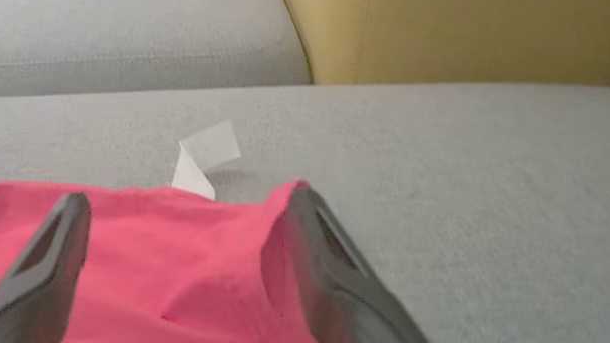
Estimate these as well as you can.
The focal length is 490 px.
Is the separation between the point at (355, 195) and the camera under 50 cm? yes
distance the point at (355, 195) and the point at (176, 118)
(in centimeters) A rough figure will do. 15 cm
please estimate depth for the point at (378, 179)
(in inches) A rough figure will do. 12 in
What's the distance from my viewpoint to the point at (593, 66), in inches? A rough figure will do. 23 in
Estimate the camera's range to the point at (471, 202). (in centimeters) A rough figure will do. 30 cm
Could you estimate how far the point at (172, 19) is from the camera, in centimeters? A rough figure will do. 59 cm
